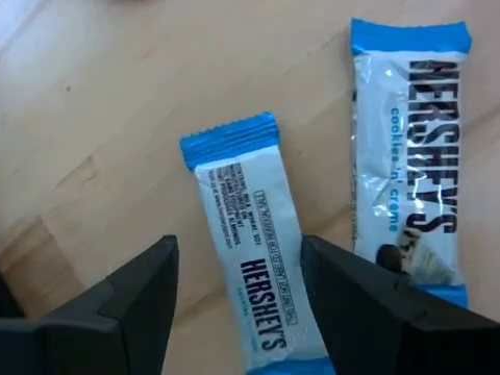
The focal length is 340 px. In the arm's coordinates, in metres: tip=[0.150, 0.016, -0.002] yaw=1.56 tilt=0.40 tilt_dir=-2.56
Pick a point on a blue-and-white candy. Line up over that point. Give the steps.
Blue-and-white candy: at (248, 273)
Where the gripper would land: (242, 248)
Offset right in the image: about 0.001 m
Offset up in the image: about -0.009 m
Image right, in the arm's axes = (cos(yaw), sin(yaw)) = (cos(1.56), sin(1.56)) = (0.011, 1.000)
Image up, in the arm's axes = (-sin(yaw), cos(yaw)) = (-1.000, 0.011)
Move = offset right * image right + offset up * image up = 0.001 * (0.011, 1.000) + (-0.009) * (-1.000, 0.011) = (0.009, 0.001) m
Goal = tip + move = (0.150, 0.016) + (0.009, 0.001) = (0.159, 0.017) m
Length of the move = sqrt(0.009^2 + 0.001^2) = 0.009 m
Lined up already (within 0.02 m)? 0.009 < 0.02, so yes
